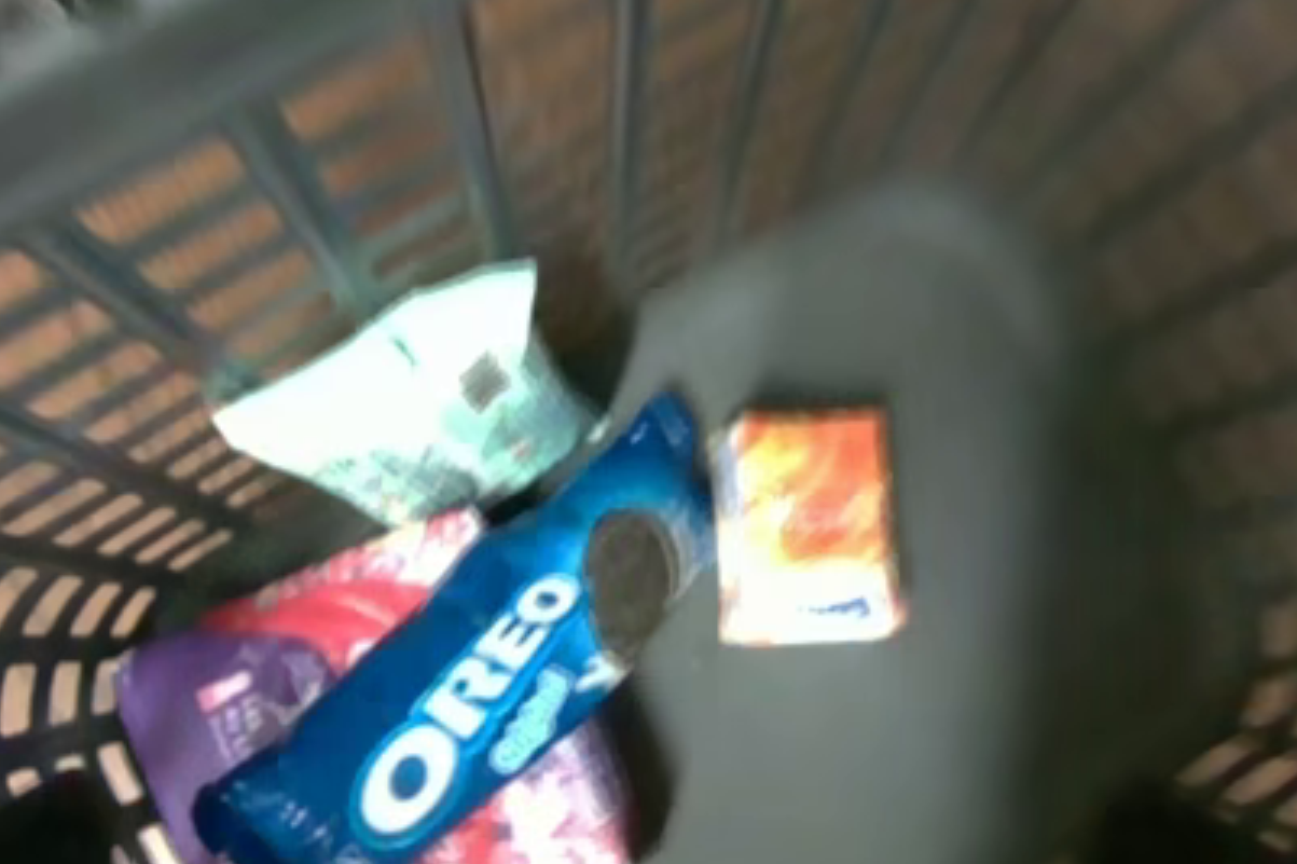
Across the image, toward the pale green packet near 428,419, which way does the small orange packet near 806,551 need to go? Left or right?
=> left
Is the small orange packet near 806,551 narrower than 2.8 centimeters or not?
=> no
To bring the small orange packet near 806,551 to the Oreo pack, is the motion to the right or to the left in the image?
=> left
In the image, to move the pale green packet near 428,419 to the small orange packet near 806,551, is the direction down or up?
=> down
